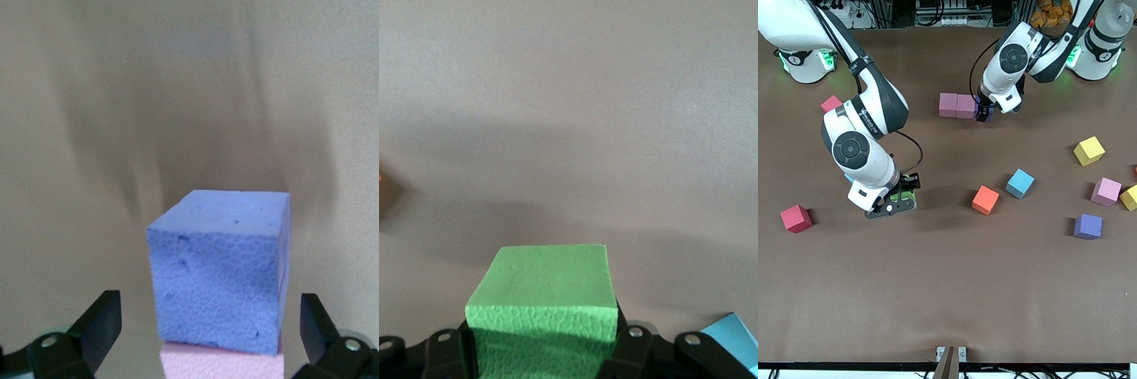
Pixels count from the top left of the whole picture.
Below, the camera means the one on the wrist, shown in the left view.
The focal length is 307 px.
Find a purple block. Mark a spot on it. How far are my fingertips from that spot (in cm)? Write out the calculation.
Where the fingertips would meet: pixel (211, 308), depth: about 16.4 cm
Purple block: pixel (221, 268), depth: about 12.8 cm
Forward = object depth - fingertip depth = 12.8 - 16.4 = -3.6 cm
Right of the fingertips: about 0.7 cm
Down from the fingertips: about -3.1 cm
Total distance = sqrt(forward^2 + right^2 + down^2) = sqrt((-3.6)^2 + 0.7^2 + (-3.1)^2) = 4.8 cm
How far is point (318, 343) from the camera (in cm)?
12.0
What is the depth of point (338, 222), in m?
0.173
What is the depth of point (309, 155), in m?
0.164
